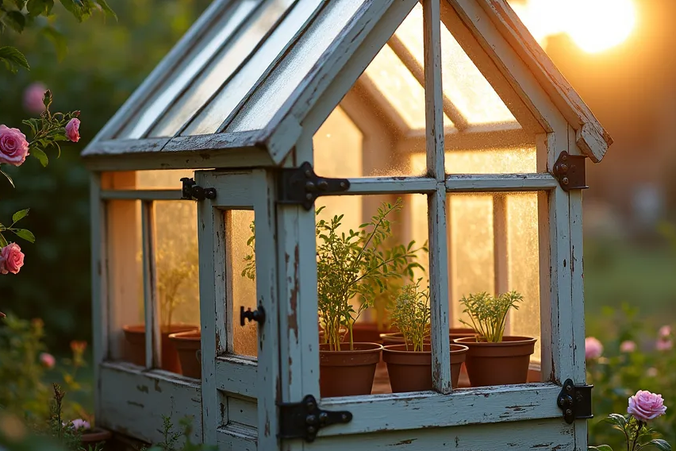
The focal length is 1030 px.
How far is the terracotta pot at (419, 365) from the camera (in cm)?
355.7
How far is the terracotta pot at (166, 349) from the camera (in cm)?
456.2
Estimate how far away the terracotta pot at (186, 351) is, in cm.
408.2
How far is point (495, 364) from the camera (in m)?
3.701
